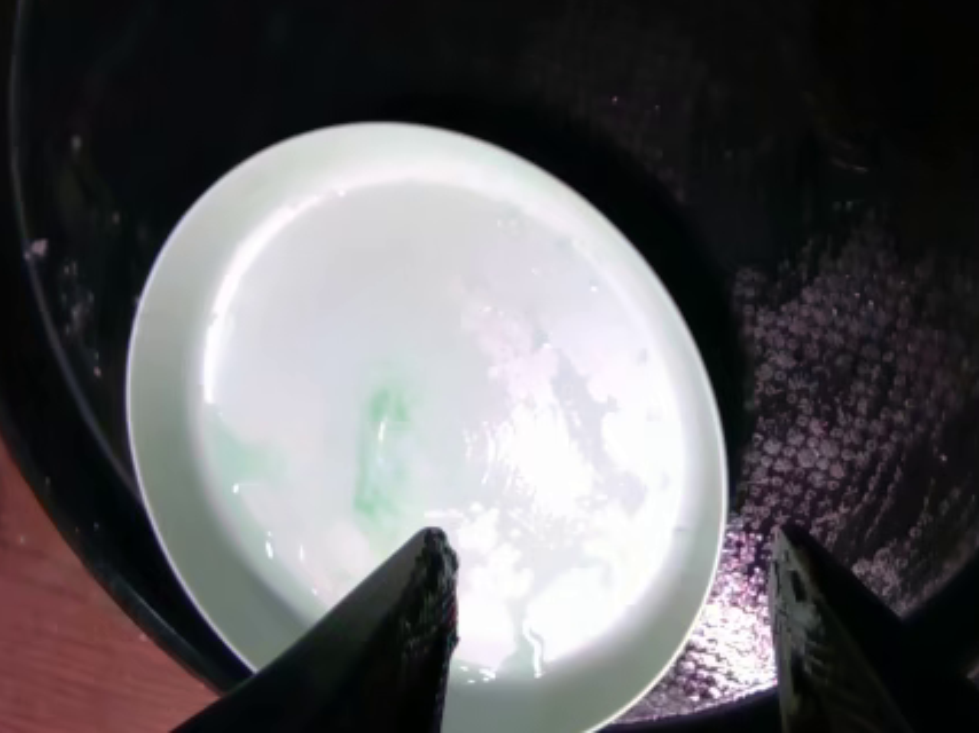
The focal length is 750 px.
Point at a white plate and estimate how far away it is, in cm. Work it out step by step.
Pixel: (416, 365)
Endpoints: (137, 327), (724, 522)
Apparent size = √((724 − 137)² + (522 − 327)²) = 619 px
Real size ≈ 18.5 cm
Depth = focal length × real size / apparent size = 750 × 18.5 / 619 = 22.4 cm
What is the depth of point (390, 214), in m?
0.212
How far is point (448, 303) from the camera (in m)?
0.212
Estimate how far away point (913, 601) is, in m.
0.195
